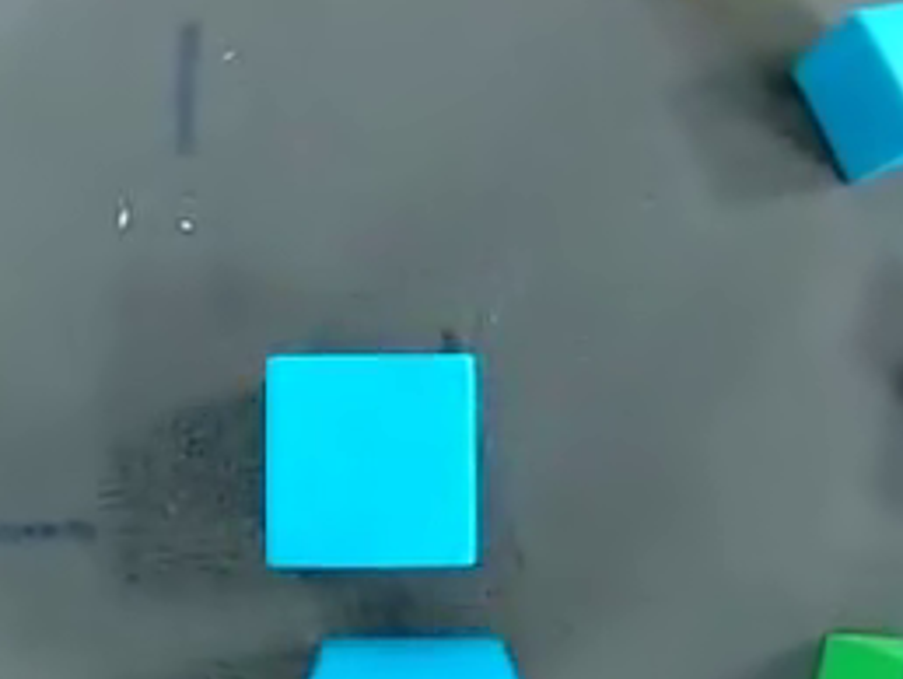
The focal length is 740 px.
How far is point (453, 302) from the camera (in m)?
0.14
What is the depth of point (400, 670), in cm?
10.8
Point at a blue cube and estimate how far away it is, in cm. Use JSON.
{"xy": [372, 435], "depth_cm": 10.3}
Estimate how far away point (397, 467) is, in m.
0.10
